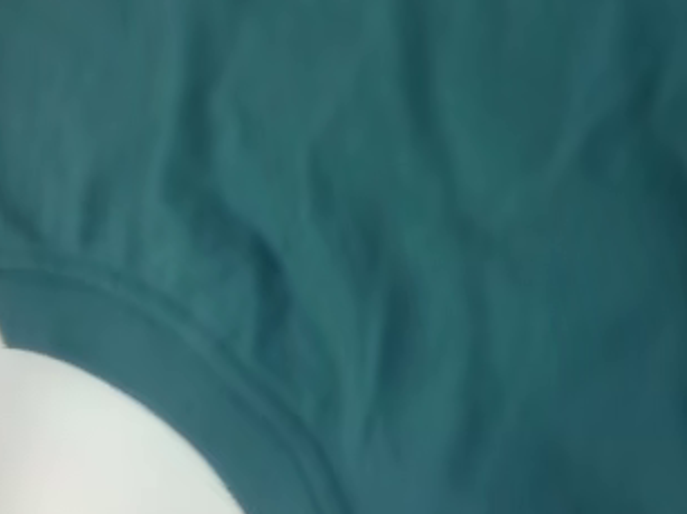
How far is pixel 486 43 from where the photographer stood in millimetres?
288

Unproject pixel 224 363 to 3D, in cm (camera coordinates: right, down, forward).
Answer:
(-2.8, 2.5, 32.5)

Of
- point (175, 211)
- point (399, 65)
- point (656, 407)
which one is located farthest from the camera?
point (175, 211)

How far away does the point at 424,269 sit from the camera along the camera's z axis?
290mm

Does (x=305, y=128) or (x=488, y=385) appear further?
(x=305, y=128)

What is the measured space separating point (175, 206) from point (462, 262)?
3.64 inches

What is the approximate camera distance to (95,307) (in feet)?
1.192

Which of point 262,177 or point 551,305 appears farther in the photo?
point 262,177

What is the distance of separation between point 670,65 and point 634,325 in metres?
0.050

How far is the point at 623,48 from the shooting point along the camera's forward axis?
0.264 meters

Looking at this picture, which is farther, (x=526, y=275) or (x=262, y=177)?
(x=262, y=177)

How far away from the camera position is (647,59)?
26.0cm

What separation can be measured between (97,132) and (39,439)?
8.7cm

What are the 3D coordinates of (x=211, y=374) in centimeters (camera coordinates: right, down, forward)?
(-3.1, 2.8, 32.9)

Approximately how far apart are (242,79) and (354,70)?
3.8 cm

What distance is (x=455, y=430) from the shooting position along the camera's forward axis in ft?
0.910

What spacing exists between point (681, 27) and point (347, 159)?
86 millimetres

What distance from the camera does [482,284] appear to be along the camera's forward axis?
279mm

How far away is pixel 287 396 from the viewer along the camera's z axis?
0.313 m

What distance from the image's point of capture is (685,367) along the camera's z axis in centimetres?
24.8

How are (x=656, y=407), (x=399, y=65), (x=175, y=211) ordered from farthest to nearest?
1. (x=175, y=211)
2. (x=399, y=65)
3. (x=656, y=407)

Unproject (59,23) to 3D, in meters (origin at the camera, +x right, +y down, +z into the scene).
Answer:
(-0.082, -0.067, 0.391)
